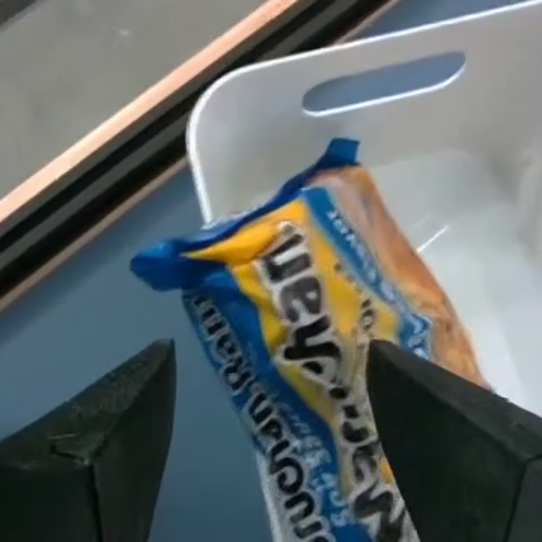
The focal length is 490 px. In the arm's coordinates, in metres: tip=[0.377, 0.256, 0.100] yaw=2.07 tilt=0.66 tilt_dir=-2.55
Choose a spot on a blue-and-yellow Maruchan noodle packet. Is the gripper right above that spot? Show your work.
Blue-and-yellow Maruchan noodle packet: at (336, 339)
Going straight down, the gripper lands at: (273, 365)
Gap right in the picture: about 0.015 m
Gap up in the picture: about 0.005 m
Picture right, in the arm's axes = (cos(yaw), sin(yaw)) = (cos(2.07), sin(2.07)) = (-0.479, 0.878)
Picture up, in the arm's axes = (-sin(yaw), cos(yaw)) = (-0.878, -0.479)
Move = gap right * picture right + gap up * picture up = 0.015 * (-0.479, 0.878) + 0.005 * (-0.878, -0.479) = (-0.012, 0.011) m
New position = tip + move = (0.377, 0.256) + (-0.012, 0.011) = (0.365, 0.267) m
Distance to move = sqrt((-0.012)^2 + 0.011^2) = 0.016 m
Lined up (within 0.02 m)? 0.016 < 0.02, so yes
